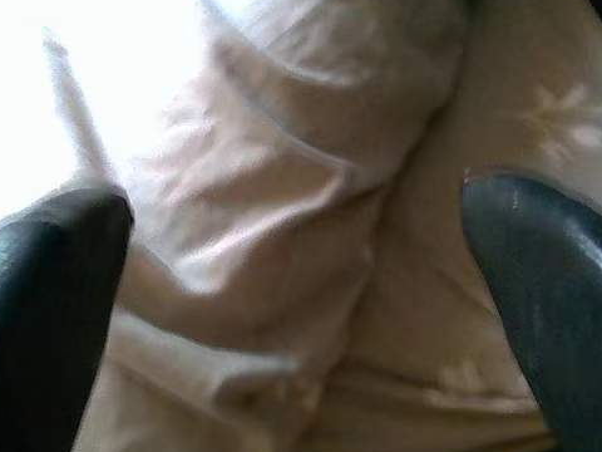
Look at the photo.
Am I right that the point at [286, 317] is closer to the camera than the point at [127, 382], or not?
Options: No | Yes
No
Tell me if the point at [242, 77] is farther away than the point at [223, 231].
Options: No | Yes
Yes
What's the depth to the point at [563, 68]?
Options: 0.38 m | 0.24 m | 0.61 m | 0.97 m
0.38 m
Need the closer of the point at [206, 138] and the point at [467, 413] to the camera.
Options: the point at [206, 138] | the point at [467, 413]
the point at [206, 138]
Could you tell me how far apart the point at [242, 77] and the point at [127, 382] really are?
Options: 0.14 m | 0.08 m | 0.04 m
0.14 m
